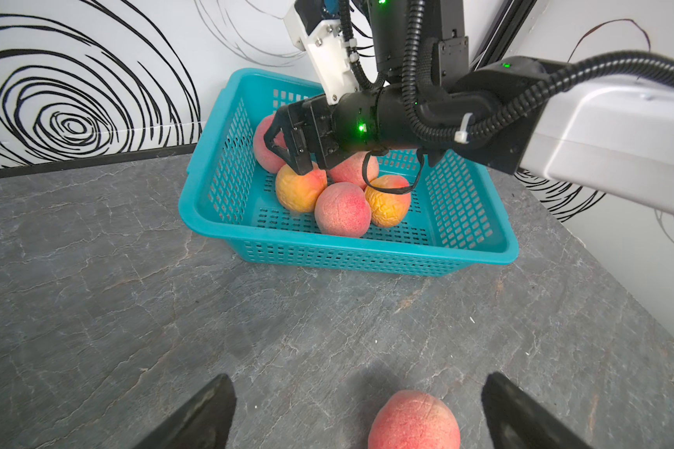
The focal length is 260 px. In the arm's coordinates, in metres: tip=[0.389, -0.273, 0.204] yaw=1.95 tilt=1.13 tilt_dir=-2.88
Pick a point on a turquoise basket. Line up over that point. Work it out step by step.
Turquoise basket: pixel (454, 231)
Going straight down, the gripper lands at: (304, 424)
Gap right in the picture ~ 0.187 m
Gap up in the picture ~ 0.220 m
Picture right, in the arm's axes = (cos(yaw), sin(yaw)) = (cos(1.95), sin(1.95)) = (-0.370, 0.929)
Picture up, in the arm's axes = (-sin(yaw), cos(yaw)) = (-0.929, -0.370)
Move = gap right * picture right + gap up * picture up = 0.187 * (-0.370, 0.929) + 0.220 * (-0.929, -0.370) = (-0.274, 0.092) m
New position = tip + move = (0.389, -0.273) + (-0.274, 0.092) = (0.115, -0.181) m
Distance to move = sqrt((-0.274)**2 + 0.092**2) = 0.289 m
Already lined up (within 0.02 m)? 0.289 >= 0.02, so no
